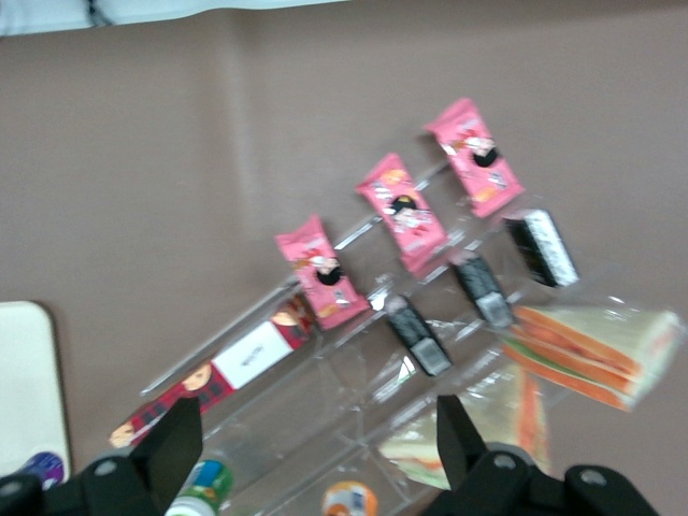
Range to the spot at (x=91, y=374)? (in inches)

Somewhere near 21.7in.

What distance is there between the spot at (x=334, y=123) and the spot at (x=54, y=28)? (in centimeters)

37.3cm

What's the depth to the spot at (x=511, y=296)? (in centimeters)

52.5cm, roughly.

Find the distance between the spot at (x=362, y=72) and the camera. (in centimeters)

Somewhere near 51.0cm.

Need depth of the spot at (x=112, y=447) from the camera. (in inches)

Looks like 22.0in.

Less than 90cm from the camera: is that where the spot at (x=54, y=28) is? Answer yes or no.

yes

